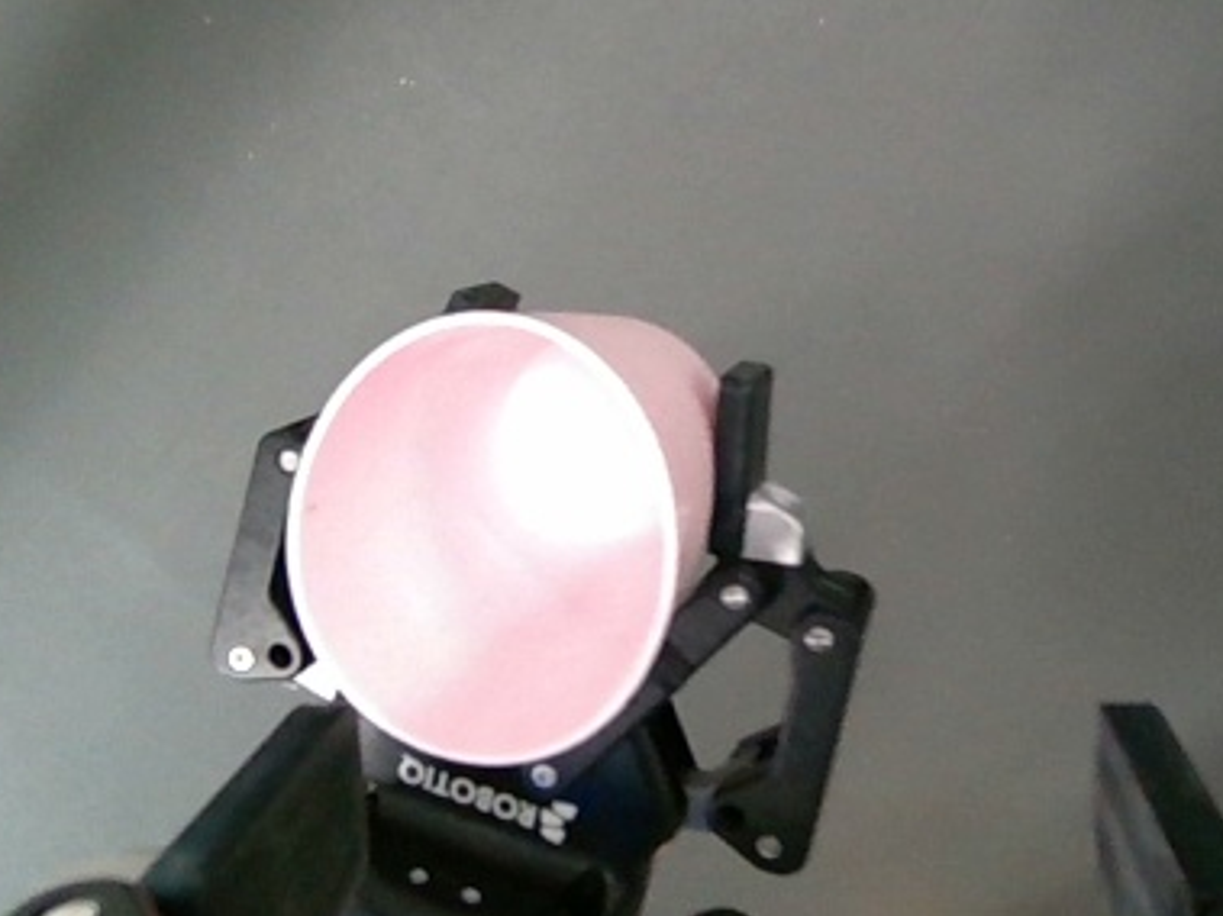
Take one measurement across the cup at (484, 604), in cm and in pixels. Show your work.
Actual size ≈ 8.1 cm
Endpoints: (484, 314), (484, 762)
Size in the image = 762 - 314 = 448 px
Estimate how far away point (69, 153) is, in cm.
67.2
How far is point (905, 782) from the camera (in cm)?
73.8
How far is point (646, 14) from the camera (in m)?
0.580
